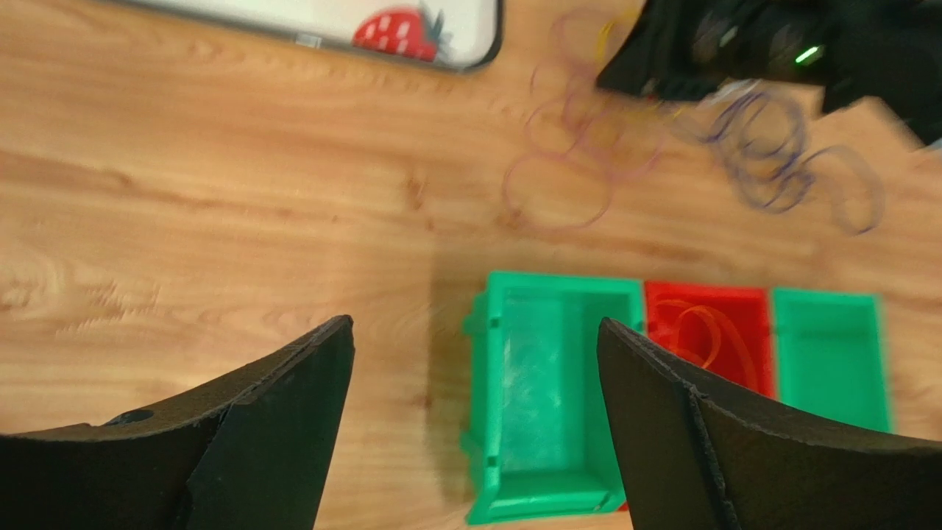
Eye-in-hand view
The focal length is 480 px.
How far is the red bin seen at 708,304 from the end effector fingertips, in centimeters? Number only.
30.6
